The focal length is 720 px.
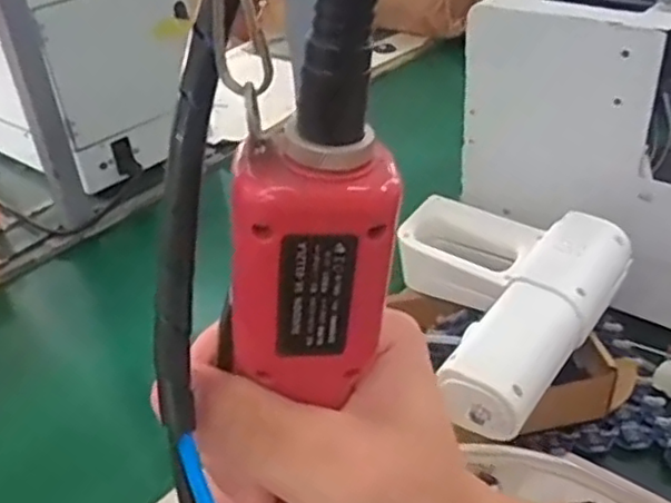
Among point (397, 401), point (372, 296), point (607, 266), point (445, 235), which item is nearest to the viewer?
point (372, 296)

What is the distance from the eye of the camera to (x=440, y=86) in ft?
4.72

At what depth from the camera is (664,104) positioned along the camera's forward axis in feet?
2.17

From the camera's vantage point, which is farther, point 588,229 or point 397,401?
point 588,229

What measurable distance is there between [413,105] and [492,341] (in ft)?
3.24

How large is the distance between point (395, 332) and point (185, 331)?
0.07m

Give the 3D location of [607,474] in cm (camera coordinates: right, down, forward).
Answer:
(20.0, 16.4, 53.1)

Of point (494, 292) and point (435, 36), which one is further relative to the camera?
point (435, 36)

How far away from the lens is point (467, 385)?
18.94 inches

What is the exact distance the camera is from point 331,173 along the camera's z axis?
162mm

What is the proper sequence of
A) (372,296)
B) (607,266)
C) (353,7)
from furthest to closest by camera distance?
(607,266)
(372,296)
(353,7)

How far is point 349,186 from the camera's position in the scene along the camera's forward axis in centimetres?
16.3

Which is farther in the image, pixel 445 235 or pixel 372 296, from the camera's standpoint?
pixel 445 235

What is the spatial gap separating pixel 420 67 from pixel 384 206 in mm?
1325

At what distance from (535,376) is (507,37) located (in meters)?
0.29

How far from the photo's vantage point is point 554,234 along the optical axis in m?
0.59

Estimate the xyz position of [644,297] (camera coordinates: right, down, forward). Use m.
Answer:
(0.283, 0.042, 0.660)

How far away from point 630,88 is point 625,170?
0.237 ft

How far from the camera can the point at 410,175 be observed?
1.42 metres

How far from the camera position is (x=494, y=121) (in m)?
0.66

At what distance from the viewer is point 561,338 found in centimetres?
51.9

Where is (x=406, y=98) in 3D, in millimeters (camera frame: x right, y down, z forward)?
(140, -300, 1414)

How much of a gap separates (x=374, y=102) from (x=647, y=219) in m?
0.85
